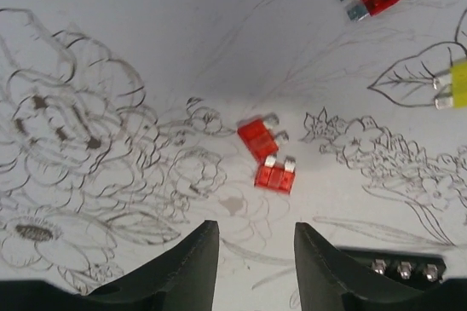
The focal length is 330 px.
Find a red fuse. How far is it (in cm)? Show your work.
Pixel: (274, 175)
Opposite edges: (258, 169), (294, 176)
Apparent size = √((294 - 258)² + (176 - 169)²) = 37 px
Real size ≈ 1.8 cm
Depth = focal length · real size / apparent size = 330 · 1.8 / 37 = 16.1 cm
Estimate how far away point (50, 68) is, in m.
0.145
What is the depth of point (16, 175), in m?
0.182
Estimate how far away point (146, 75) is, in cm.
14.5
